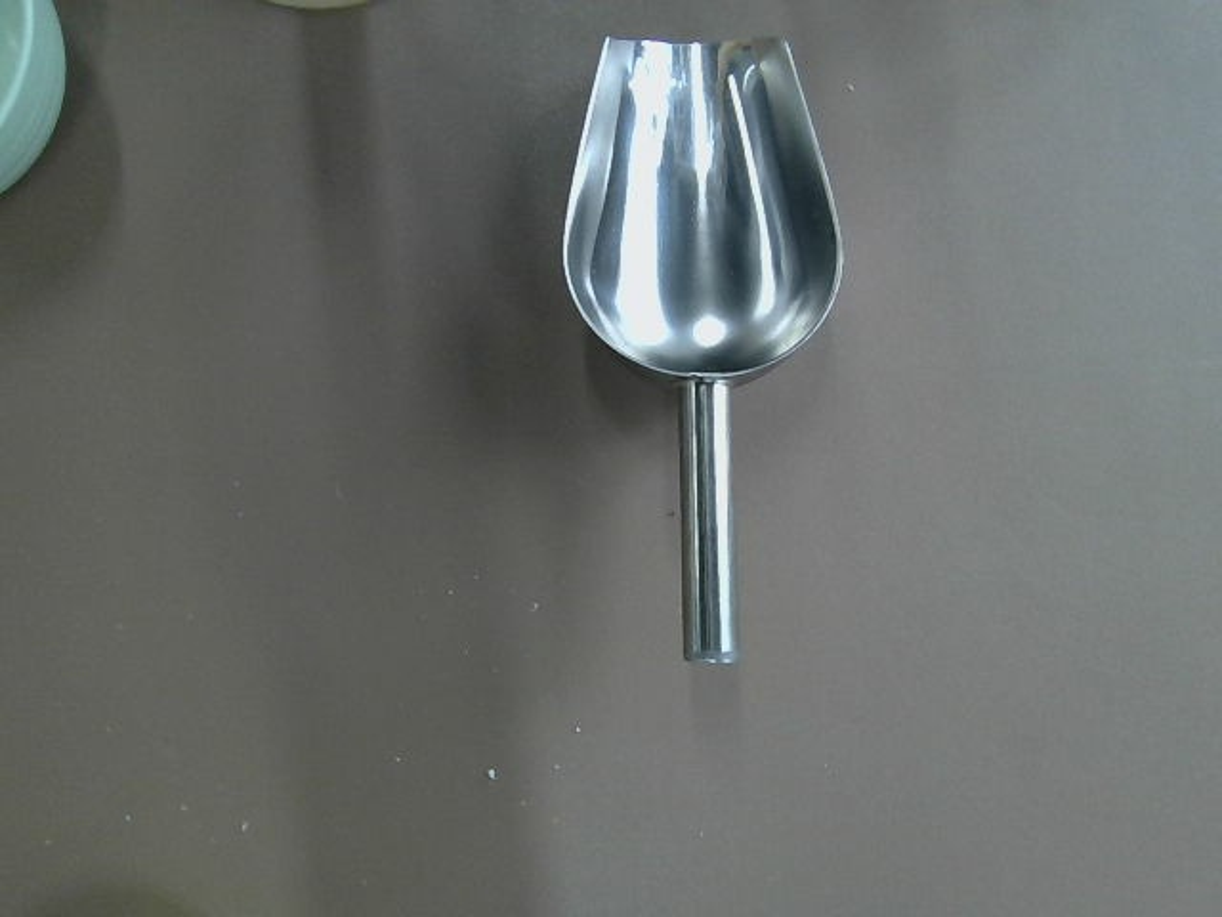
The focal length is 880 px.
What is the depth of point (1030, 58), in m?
0.35
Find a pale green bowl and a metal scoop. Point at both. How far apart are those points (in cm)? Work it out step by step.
Pale green bowl: pixel (31, 39), depth: about 29.8 cm
Metal scoop: pixel (701, 234), depth: about 32.7 cm
Gap across the image: about 23.8 cm
Depth gap = 32.7 - 29.8 = 2.9 cm
Straight-line distance = sqrt(gap across the image^2 + depth gap^2) = sqrt(23.8^2 + 2.9^2) = 24.0 cm
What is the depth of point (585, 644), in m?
0.34
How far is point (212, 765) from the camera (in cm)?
34.1
